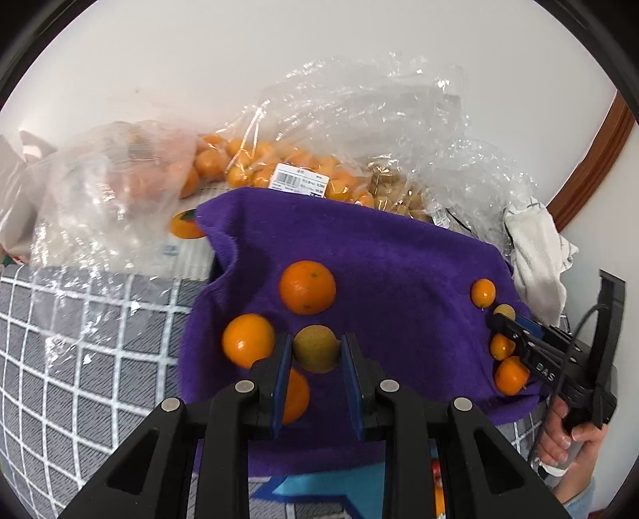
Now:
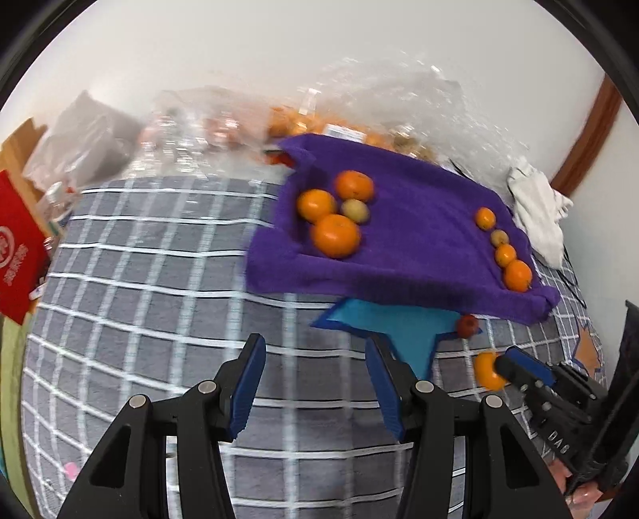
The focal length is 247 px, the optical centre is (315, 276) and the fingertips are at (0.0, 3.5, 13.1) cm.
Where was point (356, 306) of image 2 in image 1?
[303, 479]
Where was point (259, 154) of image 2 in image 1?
[177, 220]
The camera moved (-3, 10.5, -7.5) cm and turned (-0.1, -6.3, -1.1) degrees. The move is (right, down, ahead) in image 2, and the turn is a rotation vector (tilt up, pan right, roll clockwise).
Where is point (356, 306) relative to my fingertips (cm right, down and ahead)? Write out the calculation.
Same point in image 1: (303, 479)
Lens distortion: too large to triangulate
Estimated depth ≈ 20.1 cm
Right of the camera = (x - centre x) * depth / focal length = (356 - 315) * 20.1 / 247 = 3.3 cm
Down from the camera = (y - centre y) * depth / focal length = (306 - 276) * 20.1 / 247 = 2.4 cm
From the fingertips = (right, down, depth) - fingertips = (3.3, 2.4, 20.1) - (0.0, 3.5, 13.1) = (3.3, -1.1, 7.0) cm
Would closing now pinch that exact spot? no
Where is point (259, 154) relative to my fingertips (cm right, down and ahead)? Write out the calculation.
Same point in image 1: (177, 220)
Lens distortion: too large to triangulate
Estimated depth ≈ 26.2 cm
Right of the camera ≈ -6.7 cm
Down from the camera ≈ -14.5 cm
From the fingertips = (right, down, depth) - fingertips = (-6.7, -14.5, 26.2) - (0.0, 3.5, 13.1) = (-6.7, -18.0, 13.1) cm
Would closing now pinch that exact spot? no
